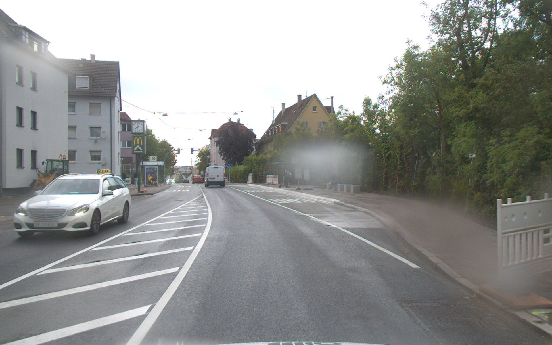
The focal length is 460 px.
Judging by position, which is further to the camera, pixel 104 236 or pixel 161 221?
pixel 161 221

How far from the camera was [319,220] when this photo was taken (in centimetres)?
1510

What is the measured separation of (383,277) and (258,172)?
199 feet

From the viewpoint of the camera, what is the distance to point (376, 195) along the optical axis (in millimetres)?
26803

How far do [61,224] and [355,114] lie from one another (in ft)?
85.0

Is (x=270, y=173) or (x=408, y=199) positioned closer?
(x=408, y=199)

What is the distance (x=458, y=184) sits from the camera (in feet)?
56.1

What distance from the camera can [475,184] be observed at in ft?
46.0

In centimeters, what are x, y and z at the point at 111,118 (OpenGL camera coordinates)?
(-1946, 561, -5361)

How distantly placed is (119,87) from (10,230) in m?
51.1

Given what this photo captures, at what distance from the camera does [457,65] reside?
64.4ft

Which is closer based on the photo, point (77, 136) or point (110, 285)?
point (110, 285)

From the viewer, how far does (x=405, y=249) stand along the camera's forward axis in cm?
907

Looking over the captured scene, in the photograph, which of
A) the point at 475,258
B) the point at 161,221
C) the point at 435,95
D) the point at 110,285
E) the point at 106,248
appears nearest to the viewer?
the point at 110,285

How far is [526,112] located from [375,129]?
19.7m

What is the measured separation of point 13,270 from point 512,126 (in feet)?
39.4

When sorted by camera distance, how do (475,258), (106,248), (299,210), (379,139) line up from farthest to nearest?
(379,139) > (299,210) > (106,248) > (475,258)

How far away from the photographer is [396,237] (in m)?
11.1

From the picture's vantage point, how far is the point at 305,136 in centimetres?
5843

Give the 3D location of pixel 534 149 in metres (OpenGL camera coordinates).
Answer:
(5.61, 0.42, -10.27)

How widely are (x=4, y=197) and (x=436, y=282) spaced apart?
105ft

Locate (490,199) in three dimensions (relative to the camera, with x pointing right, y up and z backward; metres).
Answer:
(5.61, -0.76, -12.38)

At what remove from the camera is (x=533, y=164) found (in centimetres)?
1032
